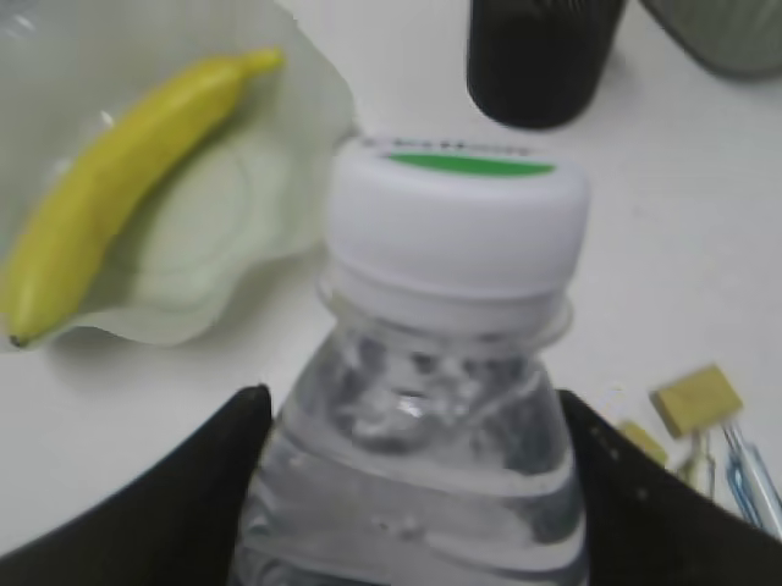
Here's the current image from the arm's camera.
On the horizontal interval spanning the centers of the yellowish eraser near (699,402) and the banana near (55,259), which end, right or left, is the yellowish eraser near (699,402) at? Right
On the horizontal interval spanning the centers of the yellowish eraser near (699,402) and the banana near (55,259), which end, right or left, is the banana near (55,259) at? Left
